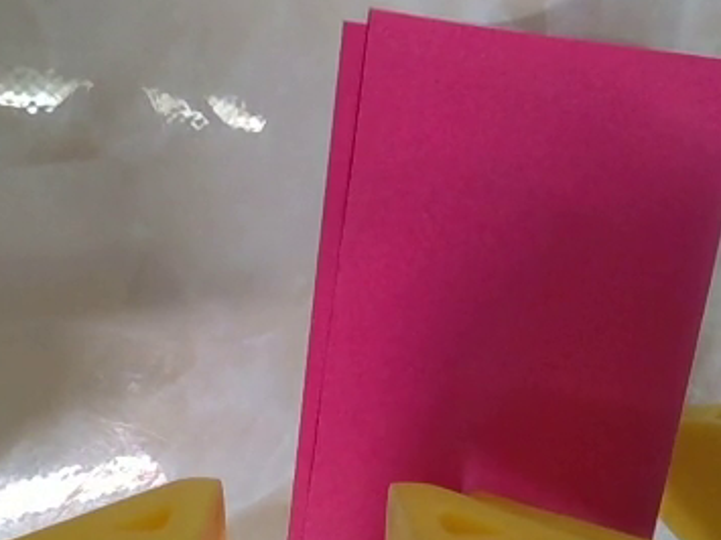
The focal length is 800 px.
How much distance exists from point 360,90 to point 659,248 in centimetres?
5.5

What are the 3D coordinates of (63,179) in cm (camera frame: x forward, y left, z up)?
(9.1, 3.5, 1.1)

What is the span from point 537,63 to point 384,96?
23mm

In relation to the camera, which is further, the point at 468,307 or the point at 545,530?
the point at 468,307

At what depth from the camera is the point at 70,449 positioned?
0.336 ft

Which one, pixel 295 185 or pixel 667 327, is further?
pixel 667 327

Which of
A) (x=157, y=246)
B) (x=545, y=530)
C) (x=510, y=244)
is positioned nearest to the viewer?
(x=545, y=530)

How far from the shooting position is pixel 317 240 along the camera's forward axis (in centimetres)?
12.0

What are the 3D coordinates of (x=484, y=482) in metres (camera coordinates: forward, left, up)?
(0.134, -0.020, -0.034)

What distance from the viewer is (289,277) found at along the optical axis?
11.9 cm

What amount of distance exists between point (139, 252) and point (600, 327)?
74 mm

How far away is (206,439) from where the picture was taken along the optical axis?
118 mm

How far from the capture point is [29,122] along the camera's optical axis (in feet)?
0.283

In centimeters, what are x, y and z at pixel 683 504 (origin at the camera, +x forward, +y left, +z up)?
(19.3, -7.4, -5.4)

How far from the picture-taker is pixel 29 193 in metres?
0.089

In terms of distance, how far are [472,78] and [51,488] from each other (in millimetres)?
80

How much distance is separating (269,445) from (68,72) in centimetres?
6.6

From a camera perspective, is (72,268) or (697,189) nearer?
(72,268)

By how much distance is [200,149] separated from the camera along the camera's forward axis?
4.02 inches

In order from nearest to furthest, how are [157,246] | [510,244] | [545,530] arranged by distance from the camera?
[545,530] < [157,246] < [510,244]

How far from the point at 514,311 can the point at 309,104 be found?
45mm

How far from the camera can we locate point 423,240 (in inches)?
4.73

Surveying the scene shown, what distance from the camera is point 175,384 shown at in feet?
0.364
